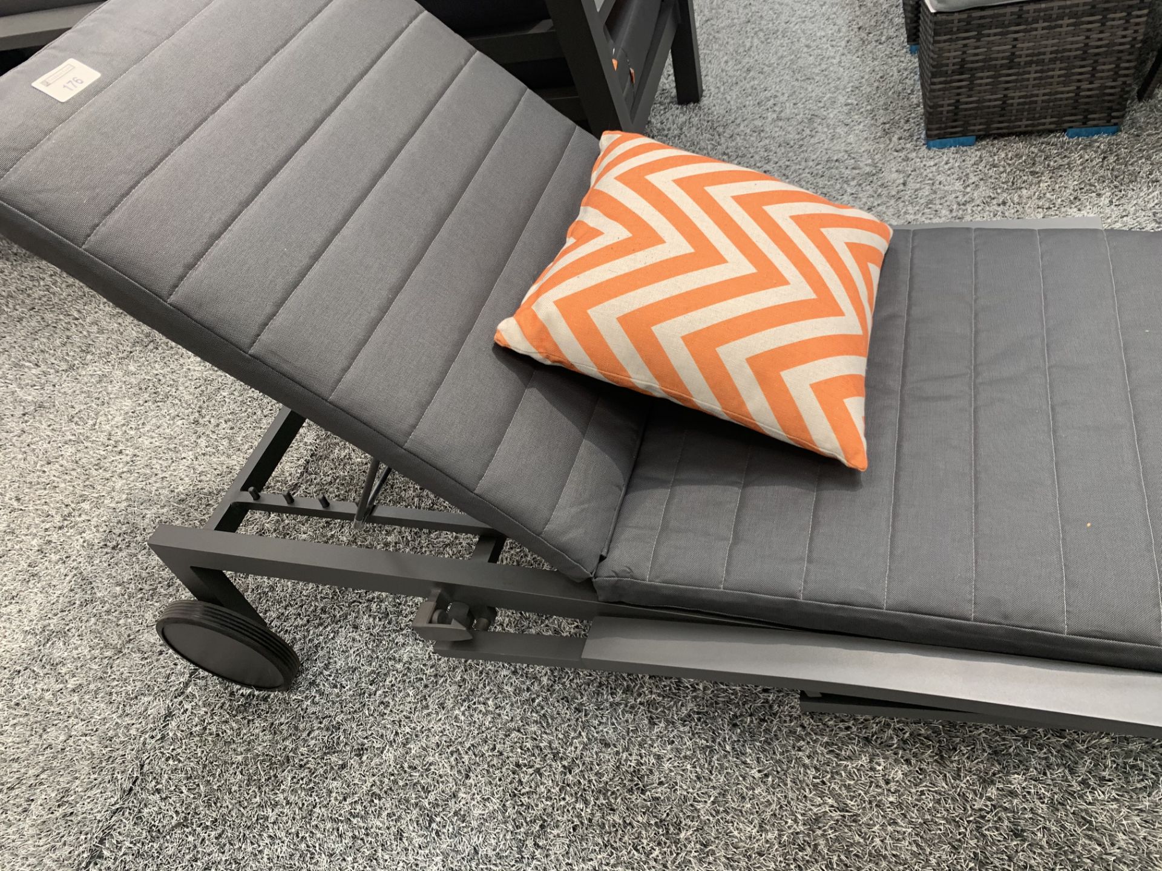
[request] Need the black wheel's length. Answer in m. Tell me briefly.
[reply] Roughly 0.19 metres at its longest.
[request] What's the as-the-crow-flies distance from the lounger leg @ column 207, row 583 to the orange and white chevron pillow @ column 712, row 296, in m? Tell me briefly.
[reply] About 0.73 metres, straight-line.
